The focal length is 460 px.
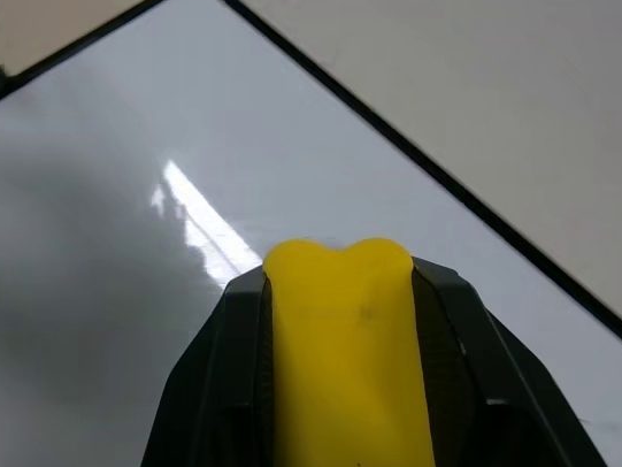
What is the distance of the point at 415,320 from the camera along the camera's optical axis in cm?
9.3

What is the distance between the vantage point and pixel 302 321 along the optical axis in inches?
3.62

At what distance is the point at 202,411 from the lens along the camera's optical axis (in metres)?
0.060

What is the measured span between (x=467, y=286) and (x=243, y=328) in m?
0.041

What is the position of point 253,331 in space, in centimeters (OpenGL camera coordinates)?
(-0.9, -1.6, -7.2)

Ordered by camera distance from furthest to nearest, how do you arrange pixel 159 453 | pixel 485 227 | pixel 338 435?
pixel 485 227, pixel 338 435, pixel 159 453

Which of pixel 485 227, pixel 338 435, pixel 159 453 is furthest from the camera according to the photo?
pixel 485 227

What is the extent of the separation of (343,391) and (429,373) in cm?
1.6

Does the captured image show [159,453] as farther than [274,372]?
No

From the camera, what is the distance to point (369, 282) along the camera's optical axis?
96 millimetres

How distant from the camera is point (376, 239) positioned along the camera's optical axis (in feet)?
0.343

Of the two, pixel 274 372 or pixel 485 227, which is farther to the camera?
pixel 485 227

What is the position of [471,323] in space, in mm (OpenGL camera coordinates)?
(25, -14, -71)

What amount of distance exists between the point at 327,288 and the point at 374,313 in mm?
11

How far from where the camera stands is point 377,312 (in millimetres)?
94

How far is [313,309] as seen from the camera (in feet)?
0.306

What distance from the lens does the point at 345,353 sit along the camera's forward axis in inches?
3.50

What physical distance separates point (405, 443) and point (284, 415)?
22 millimetres

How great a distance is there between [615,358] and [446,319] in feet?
0.191

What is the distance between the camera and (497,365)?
0.065 meters

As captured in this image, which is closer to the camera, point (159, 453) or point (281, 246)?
point (159, 453)

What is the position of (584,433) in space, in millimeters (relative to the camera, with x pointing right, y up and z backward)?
(37, -27, -62)
